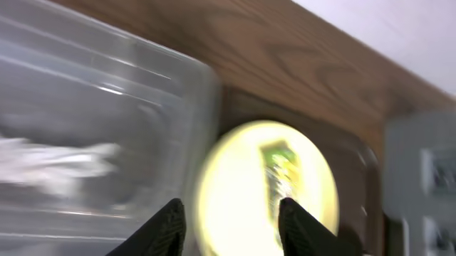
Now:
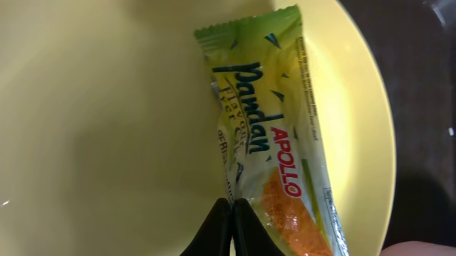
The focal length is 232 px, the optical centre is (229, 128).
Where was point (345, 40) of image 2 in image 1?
[320, 167]
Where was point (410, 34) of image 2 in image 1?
[347, 163]
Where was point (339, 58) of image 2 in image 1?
[317, 173]
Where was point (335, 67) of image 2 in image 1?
[316, 176]
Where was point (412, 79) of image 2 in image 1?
[347, 182]
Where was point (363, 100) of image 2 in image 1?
[325, 190]
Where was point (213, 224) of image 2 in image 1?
on the gripper
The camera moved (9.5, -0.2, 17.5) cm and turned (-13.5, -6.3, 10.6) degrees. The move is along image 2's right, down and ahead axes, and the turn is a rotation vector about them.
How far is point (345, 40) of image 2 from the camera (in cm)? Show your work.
Match in image 1: (320, 167)
Lens distortion: small
Without the rotation = (320, 167) rotated by (13.5, 6.3, -10.6) degrees = (351, 92)
Shift in y = 92 − 40 = 52 px
Pixels from centre = 92 − 128 = -36 px
Depth = (focal length × move down − pixels from centre × move ahead) ÷ shift = (232 × (-0.2) − (-36) × 17.5) ÷ 52 = (-46.4 − (-630)) ÷ 52 = 583.6 ÷ 52 = 11.2 cm
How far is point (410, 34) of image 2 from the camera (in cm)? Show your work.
Match in image 1: (347, 163)
Lens distortion: small
Without the rotation = (347, 163) rotated by (13.5, 6.3, -10.6) degrees = (381, 82)
Shift in y = 82 − 34 = 48 px
Pixels from centre = 82 − 128 = -46 px
Depth = (focal length × move down − pixels from centre × move ahead) ÷ shift = (232 × (-0.2) − (-46) × 17.5) ÷ 48 = (-46.4 − (-805)) ÷ 48 = 758.6 ÷ 48 = 15.8 cm
